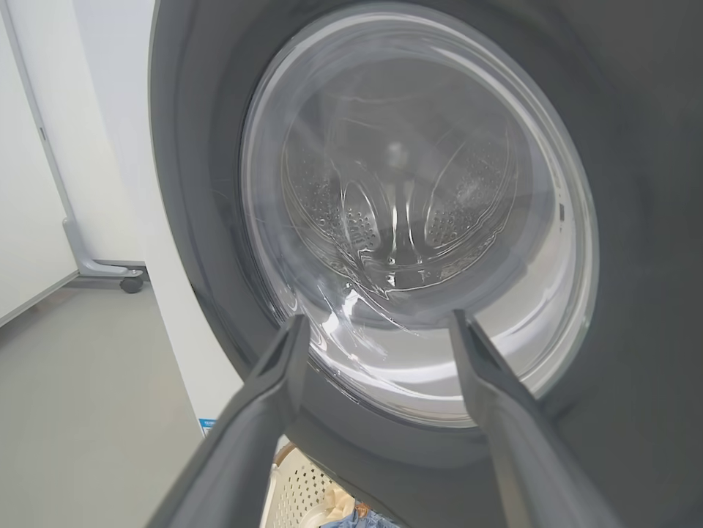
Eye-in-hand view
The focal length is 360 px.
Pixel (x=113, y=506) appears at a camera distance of 56 centimetres.
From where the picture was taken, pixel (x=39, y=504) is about 56 centimetres away.
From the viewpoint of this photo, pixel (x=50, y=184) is 108 centimetres away.
